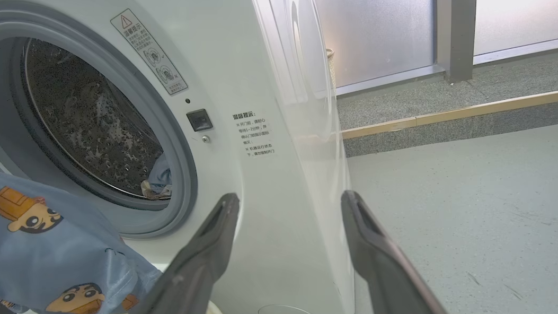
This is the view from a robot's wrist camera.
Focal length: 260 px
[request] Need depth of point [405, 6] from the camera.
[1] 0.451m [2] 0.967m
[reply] 2
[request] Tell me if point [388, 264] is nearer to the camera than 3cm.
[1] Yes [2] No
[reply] 2
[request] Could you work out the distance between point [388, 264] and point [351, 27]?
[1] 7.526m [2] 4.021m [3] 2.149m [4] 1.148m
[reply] 4
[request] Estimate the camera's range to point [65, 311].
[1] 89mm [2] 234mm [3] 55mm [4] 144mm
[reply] 2
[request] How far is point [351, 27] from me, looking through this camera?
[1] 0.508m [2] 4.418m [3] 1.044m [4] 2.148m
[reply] 3
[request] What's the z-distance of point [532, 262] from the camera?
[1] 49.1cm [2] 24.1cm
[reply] 1
